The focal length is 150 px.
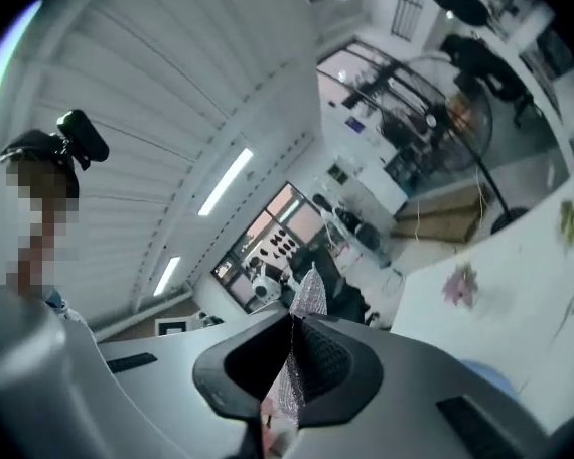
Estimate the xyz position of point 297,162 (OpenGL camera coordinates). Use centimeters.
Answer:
(23.2, 152.4, -330.1)

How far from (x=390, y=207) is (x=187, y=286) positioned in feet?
17.60

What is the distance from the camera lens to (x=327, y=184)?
2824 millimetres

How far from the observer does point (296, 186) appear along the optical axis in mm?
3349

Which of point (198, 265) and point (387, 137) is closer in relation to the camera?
point (387, 137)

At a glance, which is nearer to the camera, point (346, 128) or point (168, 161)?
point (168, 161)

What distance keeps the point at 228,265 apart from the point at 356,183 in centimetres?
371.3

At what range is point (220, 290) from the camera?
371.4 centimetres

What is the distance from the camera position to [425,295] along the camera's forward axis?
0.32m

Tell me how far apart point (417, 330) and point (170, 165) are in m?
2.35

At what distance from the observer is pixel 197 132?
1.47 metres

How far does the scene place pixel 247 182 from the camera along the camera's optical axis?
3.06 m

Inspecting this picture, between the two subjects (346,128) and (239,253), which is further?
(239,253)

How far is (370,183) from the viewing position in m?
2.62

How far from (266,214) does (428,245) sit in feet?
10.81

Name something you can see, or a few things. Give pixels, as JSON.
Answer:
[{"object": "scrubber", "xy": [308, 294]}]

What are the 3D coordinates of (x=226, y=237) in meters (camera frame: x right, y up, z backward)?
(-1.567, -0.187, -3.767)

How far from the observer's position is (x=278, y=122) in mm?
2284
